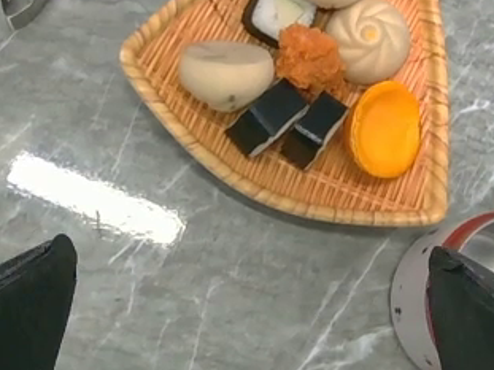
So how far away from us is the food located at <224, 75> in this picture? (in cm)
36.1 cm or so.
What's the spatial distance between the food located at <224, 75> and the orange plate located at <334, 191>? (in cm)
Roughly 11.1 cm.
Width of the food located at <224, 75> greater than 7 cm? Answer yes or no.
no
